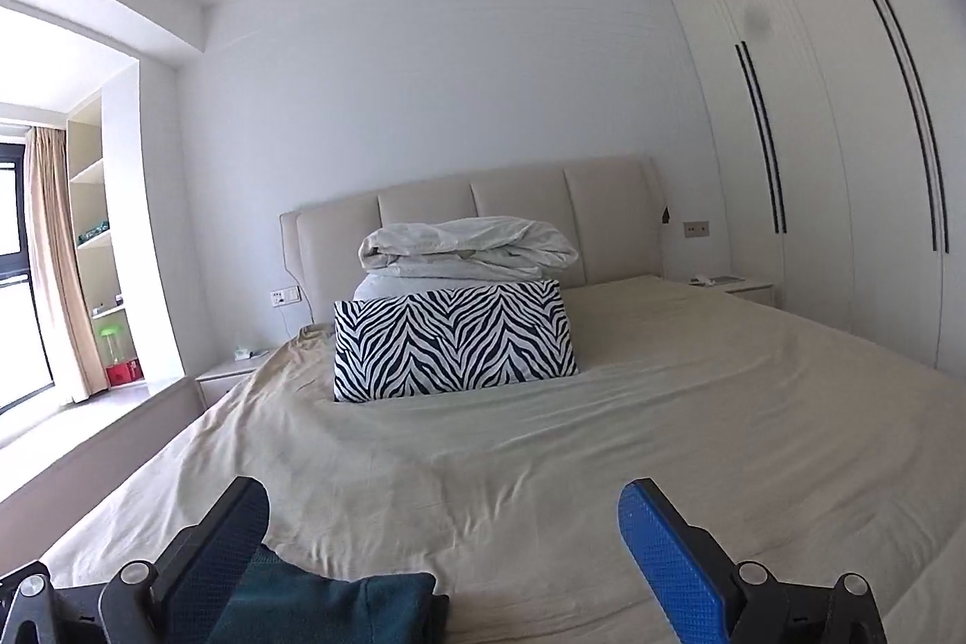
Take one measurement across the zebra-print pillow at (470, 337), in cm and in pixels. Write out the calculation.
Actual span ≈ 59.1 cm
Edges: (335, 354), (568, 326)
Span in pixels = √((568 - 335)² + (354 - 326)²) = 235 px
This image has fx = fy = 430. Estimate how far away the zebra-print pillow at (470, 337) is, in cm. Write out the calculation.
Depth = focal length · actual span / span in pixels = 430 · 59.1 / 235 = 108.1 cm
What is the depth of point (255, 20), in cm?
189.1
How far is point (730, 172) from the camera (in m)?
1.969
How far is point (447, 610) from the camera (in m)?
0.369
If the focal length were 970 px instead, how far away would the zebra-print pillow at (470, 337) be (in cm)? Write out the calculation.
Depth = focal length · actual span / span in pixels = 970 · 59.1 / 235 = 243.9 cm
